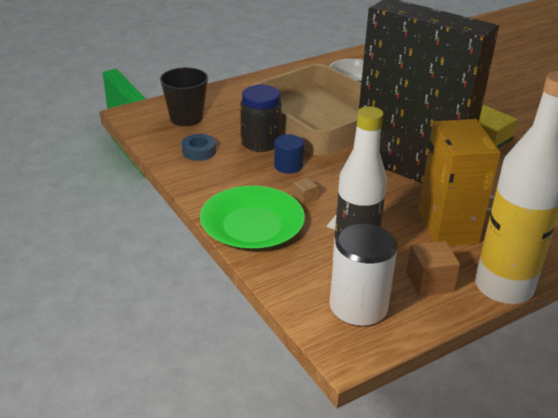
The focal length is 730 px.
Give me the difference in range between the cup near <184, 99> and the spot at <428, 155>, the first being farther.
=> approximately 8.4 in
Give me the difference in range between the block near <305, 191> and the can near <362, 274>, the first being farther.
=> approximately 9.6 in
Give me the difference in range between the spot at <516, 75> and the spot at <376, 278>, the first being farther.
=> approximately 25.0 in
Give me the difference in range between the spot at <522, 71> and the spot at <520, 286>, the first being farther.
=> approximately 22.7 in
